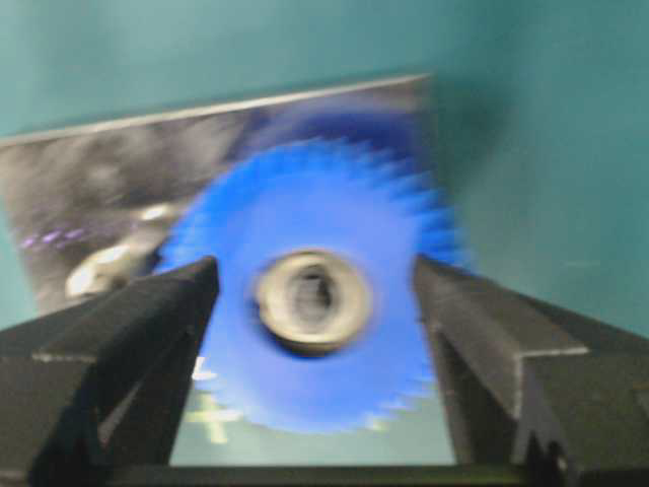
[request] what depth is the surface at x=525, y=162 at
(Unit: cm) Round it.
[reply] Roughly 23 cm.
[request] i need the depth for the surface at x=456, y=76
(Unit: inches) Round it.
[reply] 9 in.
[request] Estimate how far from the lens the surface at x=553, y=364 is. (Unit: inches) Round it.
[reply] Close to 3 in.
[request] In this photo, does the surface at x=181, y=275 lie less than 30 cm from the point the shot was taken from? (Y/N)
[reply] Y
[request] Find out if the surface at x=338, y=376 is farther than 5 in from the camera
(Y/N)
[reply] Y
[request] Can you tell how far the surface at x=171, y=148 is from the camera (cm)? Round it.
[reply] Close to 22 cm.
